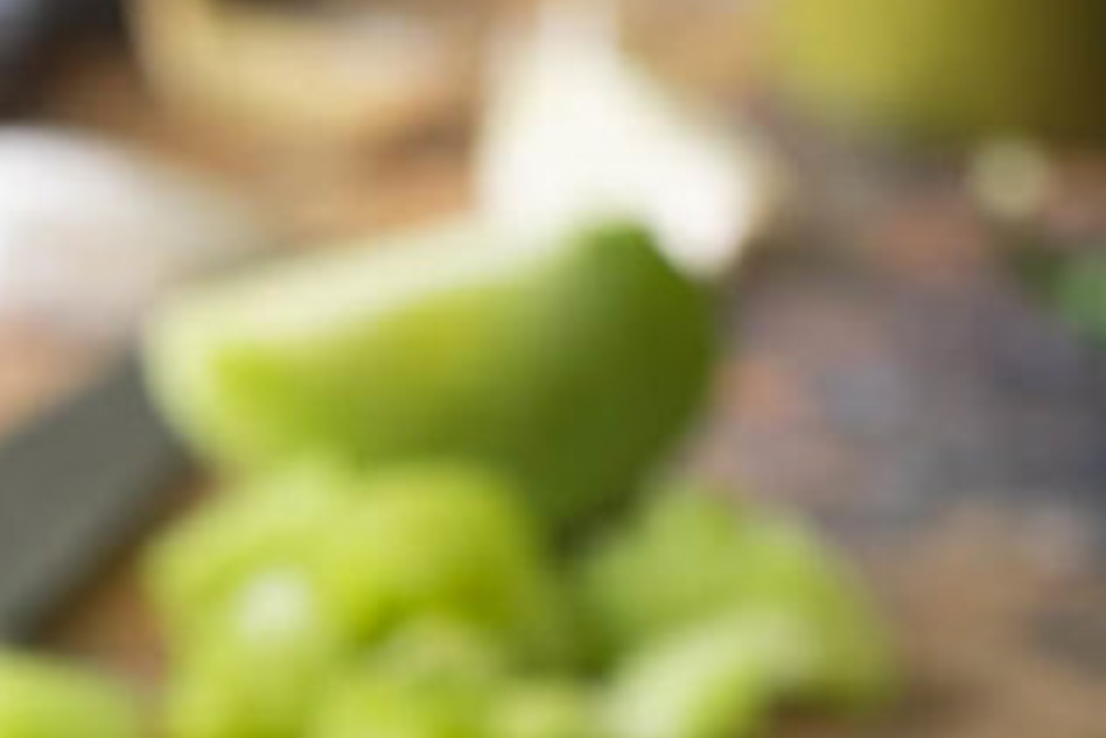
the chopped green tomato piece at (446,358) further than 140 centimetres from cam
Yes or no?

No

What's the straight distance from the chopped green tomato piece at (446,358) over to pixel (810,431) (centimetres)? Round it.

Around 8 centimetres

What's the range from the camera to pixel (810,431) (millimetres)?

Around 675 millimetres

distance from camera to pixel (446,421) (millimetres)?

Around 606 millimetres

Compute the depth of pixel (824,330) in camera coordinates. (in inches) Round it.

Around 28 inches

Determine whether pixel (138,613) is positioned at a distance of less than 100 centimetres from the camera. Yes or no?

Yes

